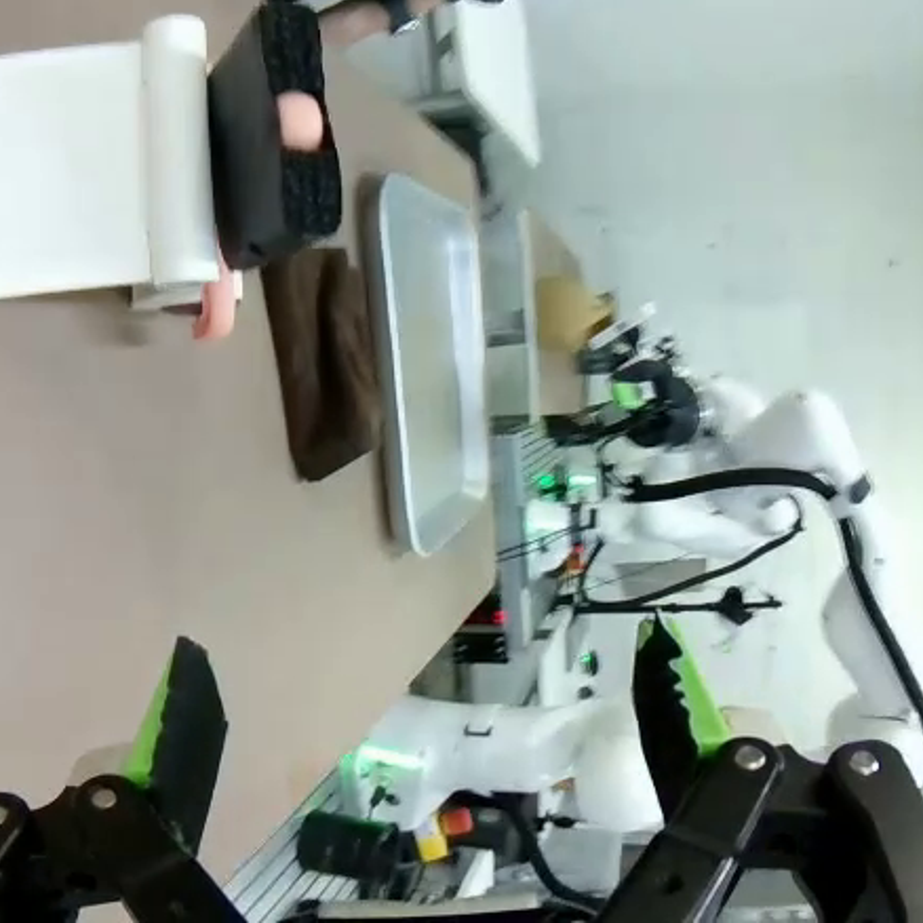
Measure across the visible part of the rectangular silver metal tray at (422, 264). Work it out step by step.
Real size ≈ 37.3 cm
Edge pixels: (416, 182), (441, 546)
Size in the image = √((441 − 416)² + (546 − 182)²) = 365 px
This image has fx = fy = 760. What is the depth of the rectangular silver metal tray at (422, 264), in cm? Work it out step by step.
Distance from the camera = focal length × real size / size in the image = 760 × 37.3 / 365 = 77.7 cm
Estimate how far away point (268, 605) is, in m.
0.498
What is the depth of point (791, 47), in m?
2.945
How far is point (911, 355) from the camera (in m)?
3.317
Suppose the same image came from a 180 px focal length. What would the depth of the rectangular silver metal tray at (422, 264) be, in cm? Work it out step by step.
Distance from the camera = focal length × real size / size in the image = 180 × 37.3 / 365 = 18.4 cm
